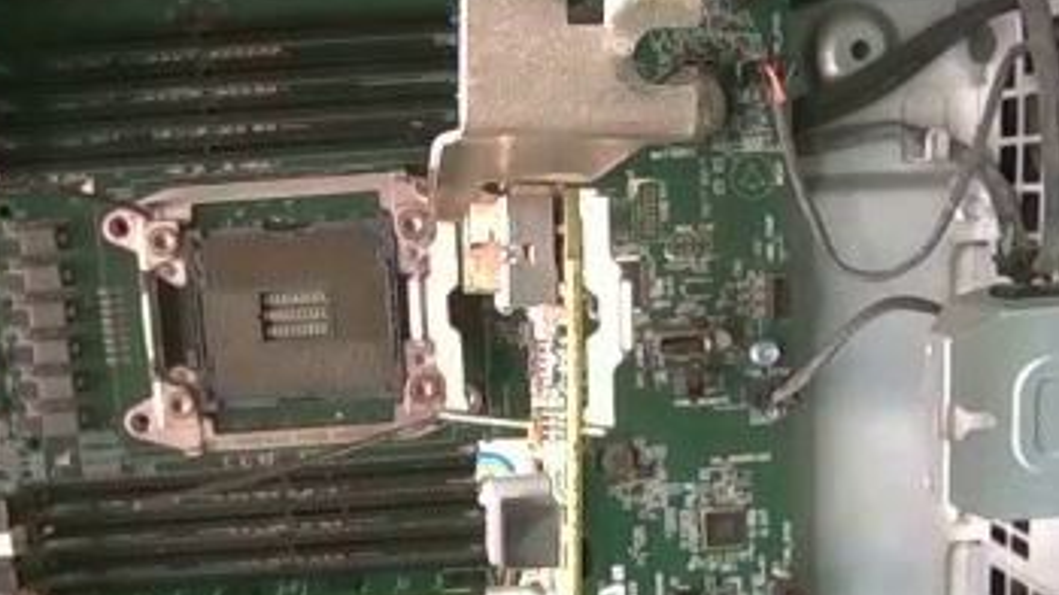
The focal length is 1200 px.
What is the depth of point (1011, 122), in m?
0.335
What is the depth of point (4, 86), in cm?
32.6
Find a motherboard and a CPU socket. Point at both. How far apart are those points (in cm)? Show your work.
Motherboard: pixel (174, 459), depth ≈ 34.9 cm
CPU socket: pixel (295, 323), depth ≈ 34.1 cm
Gap across the image ≈ 5.3 cm
Depth gap = 34.9 - 34.1 = 0.8 cm
Total distance = √(gap across the image² + depth gap²) = √(5.3² + 0.8²) = 5.4 cm
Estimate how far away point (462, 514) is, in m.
0.349
